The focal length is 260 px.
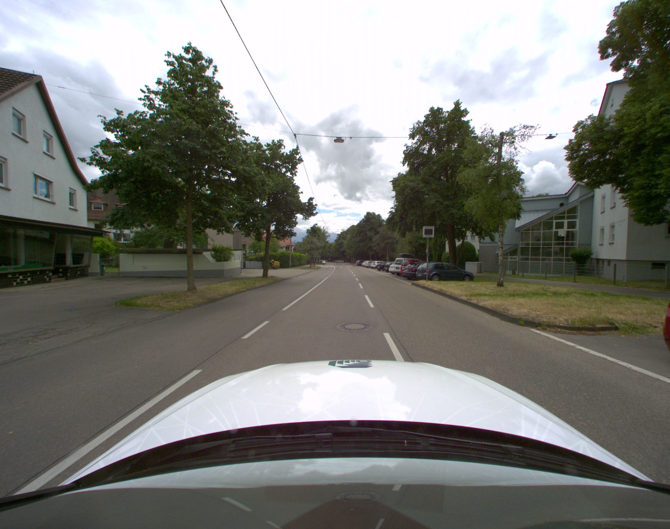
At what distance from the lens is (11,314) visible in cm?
711

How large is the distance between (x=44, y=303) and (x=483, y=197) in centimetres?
1750

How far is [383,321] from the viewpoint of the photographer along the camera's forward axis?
641 cm

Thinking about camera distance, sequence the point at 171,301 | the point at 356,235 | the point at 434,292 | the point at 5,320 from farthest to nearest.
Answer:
the point at 356,235 > the point at 434,292 > the point at 171,301 > the point at 5,320

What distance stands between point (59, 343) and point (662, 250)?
27042 mm

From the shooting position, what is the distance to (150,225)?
10732mm

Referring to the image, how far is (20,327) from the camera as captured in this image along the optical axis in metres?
6.14

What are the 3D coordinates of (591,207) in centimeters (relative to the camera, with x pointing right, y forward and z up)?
(2403, 2359, 526)

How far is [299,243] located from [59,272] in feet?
116

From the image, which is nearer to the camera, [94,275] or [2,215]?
[2,215]

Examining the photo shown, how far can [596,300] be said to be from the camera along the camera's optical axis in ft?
28.2

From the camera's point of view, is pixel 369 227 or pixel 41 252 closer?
pixel 41 252

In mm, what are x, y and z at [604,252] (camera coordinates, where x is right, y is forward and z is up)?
(21907, 20506, 961)

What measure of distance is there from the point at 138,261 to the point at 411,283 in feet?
63.3

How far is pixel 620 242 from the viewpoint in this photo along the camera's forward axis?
17.2 m

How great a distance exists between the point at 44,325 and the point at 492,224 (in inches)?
624

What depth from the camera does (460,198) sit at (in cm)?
2017

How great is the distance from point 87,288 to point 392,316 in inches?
537

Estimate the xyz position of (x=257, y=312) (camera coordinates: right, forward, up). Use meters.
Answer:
(-2.33, 8.11, -1.42)

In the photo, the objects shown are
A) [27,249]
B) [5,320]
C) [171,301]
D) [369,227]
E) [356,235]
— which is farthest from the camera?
[356,235]

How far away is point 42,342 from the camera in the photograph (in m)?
5.37

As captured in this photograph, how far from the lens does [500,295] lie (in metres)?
9.02

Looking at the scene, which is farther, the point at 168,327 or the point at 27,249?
the point at 27,249
